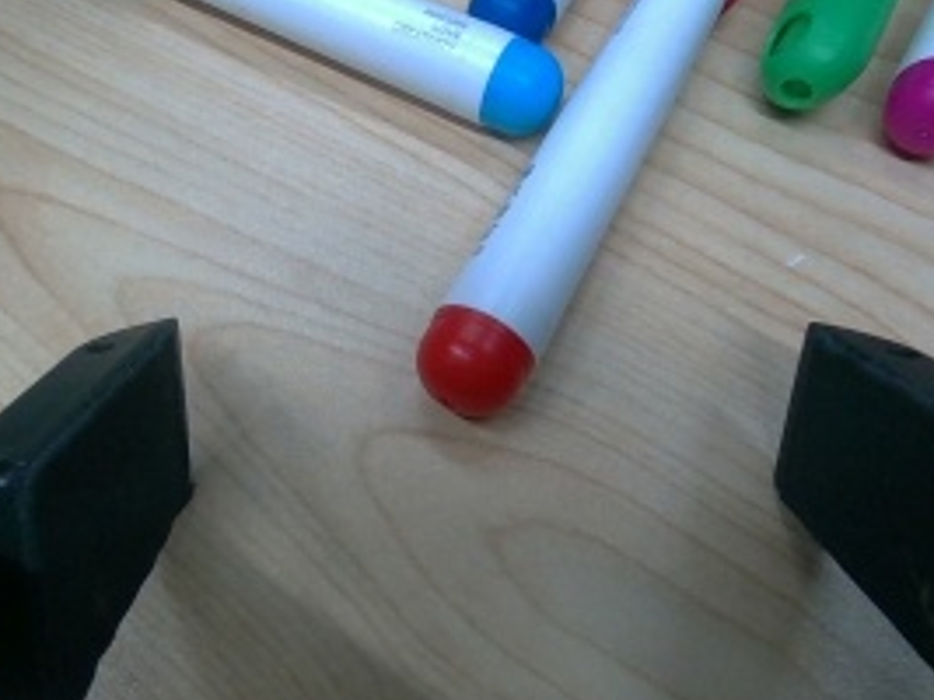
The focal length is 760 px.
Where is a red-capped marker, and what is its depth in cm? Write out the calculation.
Location: (578, 197)
Edges: (551, 126), (635, 176)
Size in pixels = √((635 - 551)² + (176 - 126)²) = 98 px
True size ≈ 1.5 cm
Depth = focal length · true size / size in pixels = 760 · 1.5 / 98 = 11.6 cm
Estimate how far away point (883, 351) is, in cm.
7.9
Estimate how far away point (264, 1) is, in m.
0.131
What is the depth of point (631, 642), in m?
0.093
